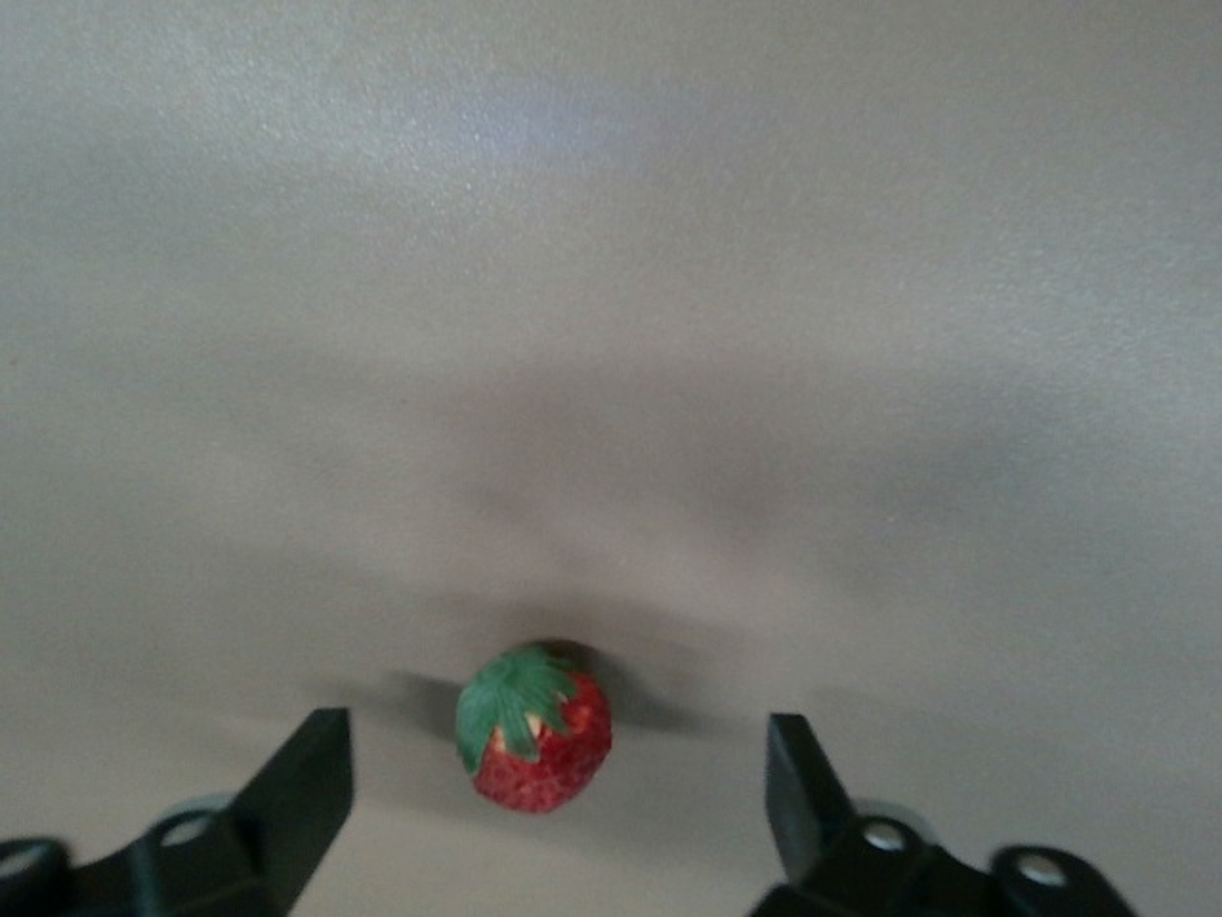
Jaw opening for the strawberry? Answer: I'd estimate 3.1 cm.
What distance separates the strawberry from the camera? Answer: It's 14.6 cm away.
